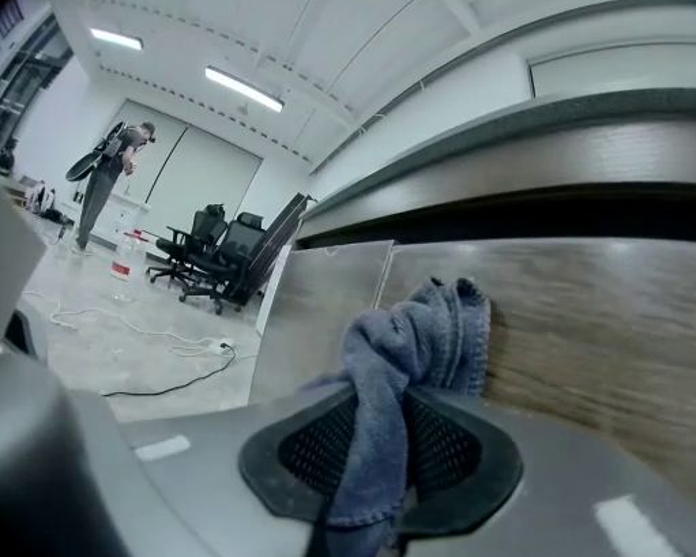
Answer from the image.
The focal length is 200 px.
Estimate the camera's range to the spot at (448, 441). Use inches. 2.3in
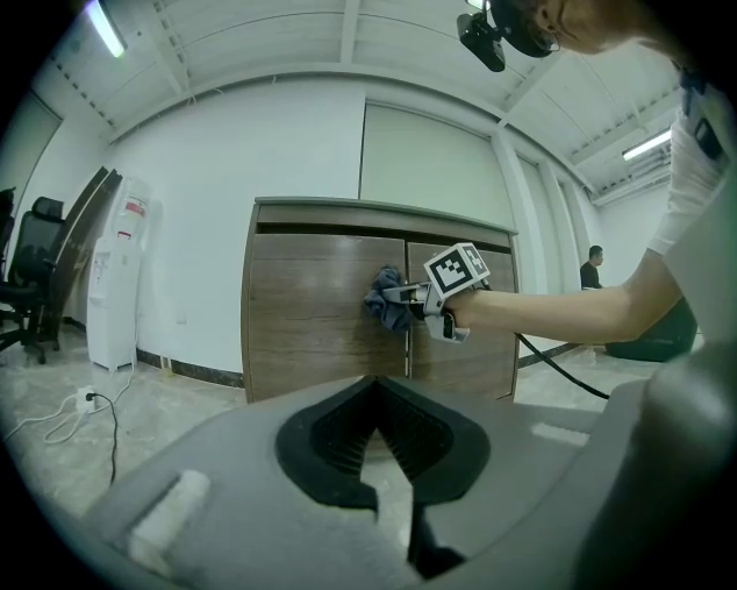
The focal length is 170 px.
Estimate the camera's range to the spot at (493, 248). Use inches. 17.8in
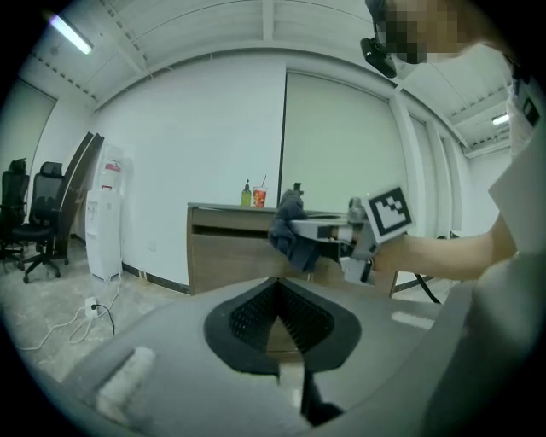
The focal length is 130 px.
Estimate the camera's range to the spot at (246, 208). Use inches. 13.3in
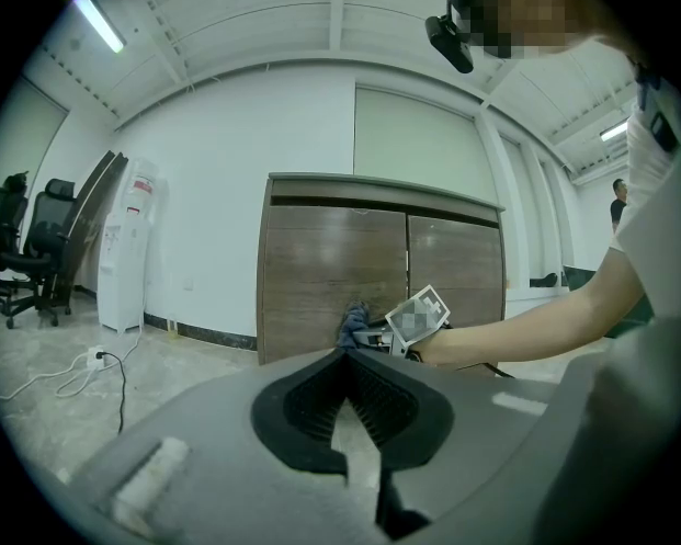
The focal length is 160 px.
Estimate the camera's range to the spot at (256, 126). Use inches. 36.5in
